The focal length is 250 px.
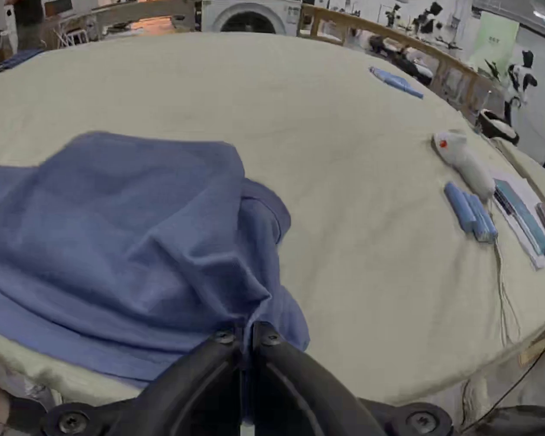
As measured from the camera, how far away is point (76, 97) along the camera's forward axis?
0.271 metres

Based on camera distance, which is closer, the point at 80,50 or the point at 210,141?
the point at 210,141

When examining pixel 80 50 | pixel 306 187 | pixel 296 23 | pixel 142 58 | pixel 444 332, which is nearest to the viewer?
pixel 444 332

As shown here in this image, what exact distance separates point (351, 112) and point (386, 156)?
112mm

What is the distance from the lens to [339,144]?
26.1cm

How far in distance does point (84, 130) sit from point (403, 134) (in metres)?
0.425

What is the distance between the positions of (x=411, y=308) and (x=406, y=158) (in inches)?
7.86

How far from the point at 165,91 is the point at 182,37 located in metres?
0.587

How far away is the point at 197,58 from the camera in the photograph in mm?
440

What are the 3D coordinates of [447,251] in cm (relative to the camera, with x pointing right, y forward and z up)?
(15.7, 18.4, -3.0)

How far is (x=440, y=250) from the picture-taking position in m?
0.184

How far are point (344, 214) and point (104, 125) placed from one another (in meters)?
0.269

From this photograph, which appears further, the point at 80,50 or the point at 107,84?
the point at 80,50

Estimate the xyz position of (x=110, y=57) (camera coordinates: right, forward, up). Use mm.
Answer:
(-408, 454, 424)

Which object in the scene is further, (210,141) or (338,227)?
(210,141)

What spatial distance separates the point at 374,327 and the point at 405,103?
51.3 centimetres

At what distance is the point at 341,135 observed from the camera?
0.278m

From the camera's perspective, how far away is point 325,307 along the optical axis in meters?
0.141

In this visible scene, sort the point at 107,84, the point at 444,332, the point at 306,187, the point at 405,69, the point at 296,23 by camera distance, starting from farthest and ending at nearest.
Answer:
the point at 405,69 > the point at 296,23 > the point at 107,84 > the point at 306,187 > the point at 444,332

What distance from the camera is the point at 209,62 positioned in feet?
1.393

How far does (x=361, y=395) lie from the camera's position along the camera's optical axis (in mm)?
111

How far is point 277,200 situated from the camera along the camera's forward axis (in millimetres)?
186

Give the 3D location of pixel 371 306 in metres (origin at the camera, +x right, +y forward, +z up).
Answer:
(0.065, 0.145, -0.056)
